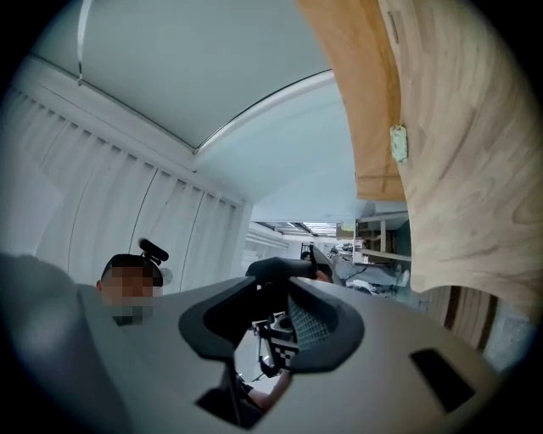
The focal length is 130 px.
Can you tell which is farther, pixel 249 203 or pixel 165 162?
pixel 249 203

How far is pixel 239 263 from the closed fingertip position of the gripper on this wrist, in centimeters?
216.3

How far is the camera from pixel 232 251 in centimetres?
202.3

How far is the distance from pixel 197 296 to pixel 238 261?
2.168 metres

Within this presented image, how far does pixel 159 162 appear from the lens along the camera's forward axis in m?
1.158

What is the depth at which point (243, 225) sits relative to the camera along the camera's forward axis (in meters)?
2.172

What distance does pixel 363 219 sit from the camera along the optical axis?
1199 mm

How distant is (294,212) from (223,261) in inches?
60.77

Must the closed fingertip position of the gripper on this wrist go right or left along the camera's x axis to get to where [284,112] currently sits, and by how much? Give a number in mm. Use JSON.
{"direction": "right", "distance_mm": 87}

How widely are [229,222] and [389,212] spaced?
7.617 feet

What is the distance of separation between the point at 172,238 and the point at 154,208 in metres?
0.461

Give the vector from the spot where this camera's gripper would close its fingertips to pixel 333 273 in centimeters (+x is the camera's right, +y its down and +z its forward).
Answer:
(11.1, 4.9, 8.5)

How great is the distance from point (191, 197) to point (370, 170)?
2.112 metres

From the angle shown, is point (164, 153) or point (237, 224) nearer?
point (164, 153)

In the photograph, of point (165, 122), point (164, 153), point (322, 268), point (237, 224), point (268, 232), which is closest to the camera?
point (322, 268)

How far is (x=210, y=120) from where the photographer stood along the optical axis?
91.8cm

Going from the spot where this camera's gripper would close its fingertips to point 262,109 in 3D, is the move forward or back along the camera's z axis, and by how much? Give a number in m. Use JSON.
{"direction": "forward", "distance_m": 0.574}

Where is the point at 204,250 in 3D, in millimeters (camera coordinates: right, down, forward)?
(-1028, 575, 1795)

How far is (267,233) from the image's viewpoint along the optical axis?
577.0cm

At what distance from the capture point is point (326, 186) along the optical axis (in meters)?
1.313

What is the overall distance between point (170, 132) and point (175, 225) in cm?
116.4

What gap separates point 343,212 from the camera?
1.835 m

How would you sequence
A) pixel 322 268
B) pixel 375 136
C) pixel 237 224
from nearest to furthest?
pixel 322 268
pixel 375 136
pixel 237 224

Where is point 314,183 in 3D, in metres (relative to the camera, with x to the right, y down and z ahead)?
(0.466, -0.319, 1.316)

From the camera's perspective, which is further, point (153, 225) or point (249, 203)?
point (249, 203)

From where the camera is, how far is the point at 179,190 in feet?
5.048

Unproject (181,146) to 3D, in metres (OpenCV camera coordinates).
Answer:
(-1.076, -0.804, 1.245)
